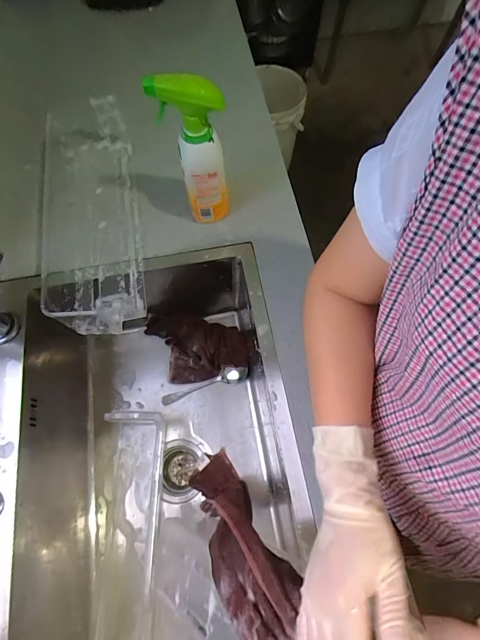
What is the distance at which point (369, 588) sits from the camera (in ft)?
0.830

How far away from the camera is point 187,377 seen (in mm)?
719

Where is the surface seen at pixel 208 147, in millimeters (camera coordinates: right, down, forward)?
(-44, -238, 475)

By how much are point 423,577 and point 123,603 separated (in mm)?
512

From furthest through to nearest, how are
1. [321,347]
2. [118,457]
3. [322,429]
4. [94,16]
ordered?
[94,16]
[118,457]
[321,347]
[322,429]

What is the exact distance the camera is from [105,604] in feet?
1.923

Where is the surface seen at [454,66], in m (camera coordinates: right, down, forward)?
(0.116, -0.137, 0.187)

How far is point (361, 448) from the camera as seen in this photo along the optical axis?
303mm

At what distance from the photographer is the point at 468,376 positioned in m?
0.216

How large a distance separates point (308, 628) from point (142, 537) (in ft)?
1.425

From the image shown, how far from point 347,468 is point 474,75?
283 mm

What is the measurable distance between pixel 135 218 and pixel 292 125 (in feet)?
3.614

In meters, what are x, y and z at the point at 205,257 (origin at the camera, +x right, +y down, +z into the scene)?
(-0.058, -0.107, 0.588)

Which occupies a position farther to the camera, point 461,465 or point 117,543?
point 117,543

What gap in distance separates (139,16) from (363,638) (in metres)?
1.187

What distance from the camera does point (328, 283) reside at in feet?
1.158

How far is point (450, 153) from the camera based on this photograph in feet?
0.659

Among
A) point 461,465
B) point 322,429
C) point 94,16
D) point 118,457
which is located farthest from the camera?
point 94,16

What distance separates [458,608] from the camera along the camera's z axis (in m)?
0.550

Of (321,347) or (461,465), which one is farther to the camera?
(321,347)

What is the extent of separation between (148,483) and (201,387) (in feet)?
0.665

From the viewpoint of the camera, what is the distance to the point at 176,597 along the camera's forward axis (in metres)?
0.474

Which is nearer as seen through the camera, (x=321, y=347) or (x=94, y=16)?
(x=321, y=347)
